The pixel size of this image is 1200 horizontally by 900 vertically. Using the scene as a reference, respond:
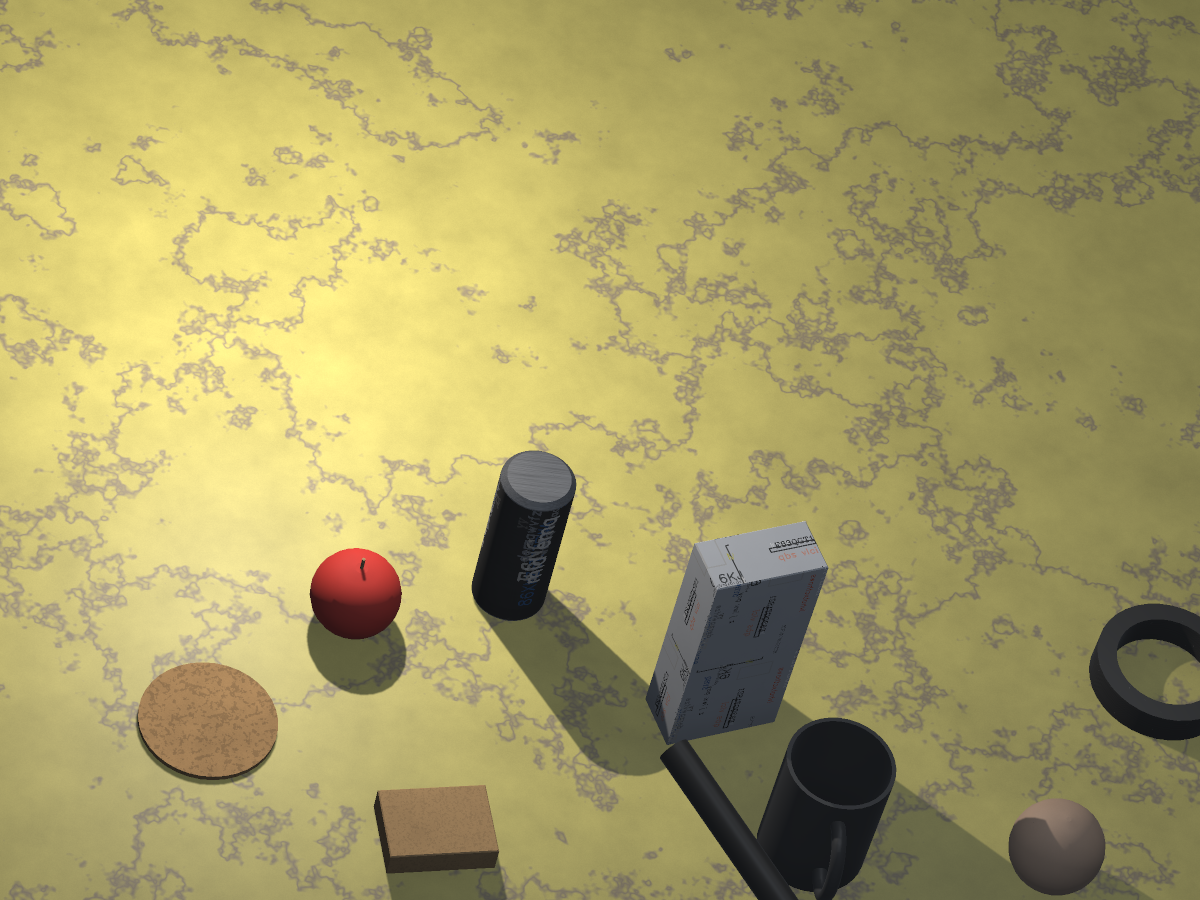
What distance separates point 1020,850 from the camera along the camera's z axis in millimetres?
3387

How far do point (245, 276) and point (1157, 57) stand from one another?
80.0 cm

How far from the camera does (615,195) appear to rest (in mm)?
3765

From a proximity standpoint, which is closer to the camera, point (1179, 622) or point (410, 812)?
point (410, 812)

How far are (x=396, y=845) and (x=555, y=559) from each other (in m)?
0.25

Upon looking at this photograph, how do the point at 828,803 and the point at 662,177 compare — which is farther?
the point at 662,177

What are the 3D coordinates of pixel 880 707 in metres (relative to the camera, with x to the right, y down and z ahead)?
(0.198, 0.182, 3.499)

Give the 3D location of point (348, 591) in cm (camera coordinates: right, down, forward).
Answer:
(-17.3, 9.8, 341.0)

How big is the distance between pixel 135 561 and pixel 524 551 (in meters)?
0.28

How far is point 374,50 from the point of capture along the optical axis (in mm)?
3816

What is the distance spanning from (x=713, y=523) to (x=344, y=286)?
0.33 metres

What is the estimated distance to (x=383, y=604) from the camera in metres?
3.42

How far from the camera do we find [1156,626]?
11.718 ft

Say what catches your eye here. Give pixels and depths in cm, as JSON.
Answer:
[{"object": "box", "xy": [436, 829], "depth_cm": 333.8}]

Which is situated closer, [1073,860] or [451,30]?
[1073,860]

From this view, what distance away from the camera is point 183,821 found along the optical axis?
3.33m

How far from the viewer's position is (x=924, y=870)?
341.6 cm

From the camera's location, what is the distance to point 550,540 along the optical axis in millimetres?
3420
